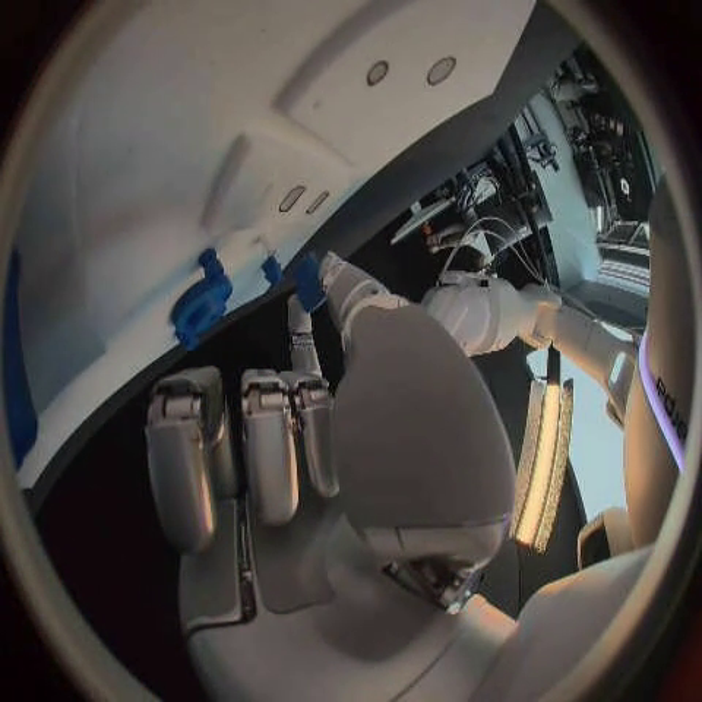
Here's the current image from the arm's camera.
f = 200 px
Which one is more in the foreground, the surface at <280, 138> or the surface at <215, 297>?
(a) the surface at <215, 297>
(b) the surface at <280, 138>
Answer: (b) the surface at <280, 138>
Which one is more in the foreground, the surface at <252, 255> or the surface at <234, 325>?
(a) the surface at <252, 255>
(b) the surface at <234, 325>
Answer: (a) the surface at <252, 255>
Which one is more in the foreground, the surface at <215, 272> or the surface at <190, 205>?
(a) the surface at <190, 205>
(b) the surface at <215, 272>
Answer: (a) the surface at <190, 205>
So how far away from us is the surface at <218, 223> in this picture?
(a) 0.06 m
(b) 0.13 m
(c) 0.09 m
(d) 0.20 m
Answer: (c) 0.09 m
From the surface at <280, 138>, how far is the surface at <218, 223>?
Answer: 0.05 m.
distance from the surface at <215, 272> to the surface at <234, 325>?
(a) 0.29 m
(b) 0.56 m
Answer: (a) 0.29 m
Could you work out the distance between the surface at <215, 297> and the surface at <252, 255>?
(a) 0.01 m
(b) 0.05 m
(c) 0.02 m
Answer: (b) 0.05 m
